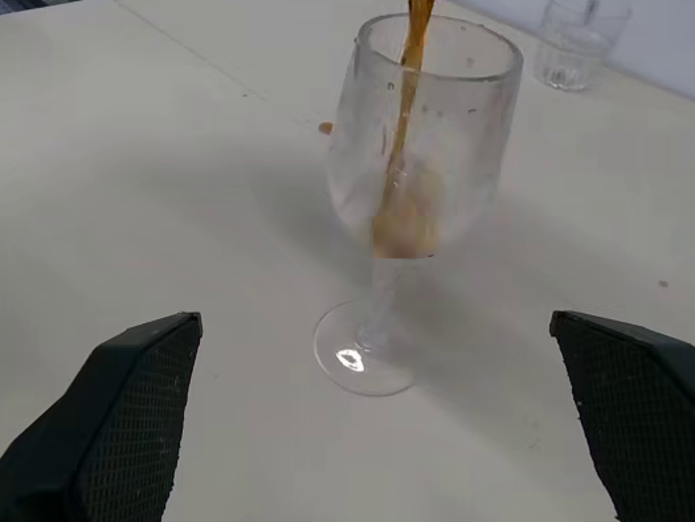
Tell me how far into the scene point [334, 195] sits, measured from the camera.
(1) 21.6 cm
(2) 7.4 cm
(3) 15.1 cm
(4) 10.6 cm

(1) 21.6 cm

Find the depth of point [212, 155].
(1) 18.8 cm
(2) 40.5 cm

(2) 40.5 cm

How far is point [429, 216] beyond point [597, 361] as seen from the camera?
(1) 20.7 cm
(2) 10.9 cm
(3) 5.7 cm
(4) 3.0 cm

(2) 10.9 cm

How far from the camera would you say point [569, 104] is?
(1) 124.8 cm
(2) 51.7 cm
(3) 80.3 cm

(2) 51.7 cm

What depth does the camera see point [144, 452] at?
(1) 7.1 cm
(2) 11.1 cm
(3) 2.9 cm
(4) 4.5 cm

(1) 7.1 cm

